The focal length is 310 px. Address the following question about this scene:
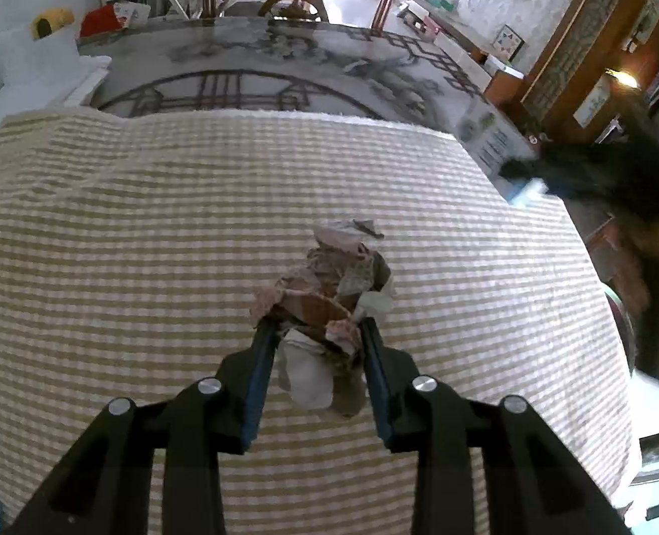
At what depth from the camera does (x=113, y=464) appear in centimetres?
4.4

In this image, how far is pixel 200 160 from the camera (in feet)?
0.774

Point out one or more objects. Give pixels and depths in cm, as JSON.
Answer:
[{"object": "beige striped cloth", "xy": [120, 235], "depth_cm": 19.0}]

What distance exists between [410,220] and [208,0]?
1.900 ft

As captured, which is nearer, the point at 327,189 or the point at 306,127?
the point at 327,189

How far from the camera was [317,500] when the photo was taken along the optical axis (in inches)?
5.78

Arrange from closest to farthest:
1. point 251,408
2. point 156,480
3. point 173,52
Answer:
point 251,408
point 156,480
point 173,52

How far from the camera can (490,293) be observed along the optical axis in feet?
0.798

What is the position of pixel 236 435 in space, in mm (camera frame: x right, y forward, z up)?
(-21, 63, -40)

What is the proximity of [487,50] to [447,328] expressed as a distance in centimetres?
284.3

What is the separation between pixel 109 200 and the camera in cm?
19.4

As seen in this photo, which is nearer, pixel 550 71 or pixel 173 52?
pixel 173 52

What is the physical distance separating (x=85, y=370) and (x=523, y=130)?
2.713m

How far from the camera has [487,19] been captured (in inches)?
78.36

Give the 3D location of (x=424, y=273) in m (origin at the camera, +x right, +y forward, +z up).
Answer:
(0.075, 0.236, -0.005)

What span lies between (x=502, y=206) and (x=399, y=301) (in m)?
0.188

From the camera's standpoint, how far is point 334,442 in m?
0.167

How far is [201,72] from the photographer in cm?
30.6
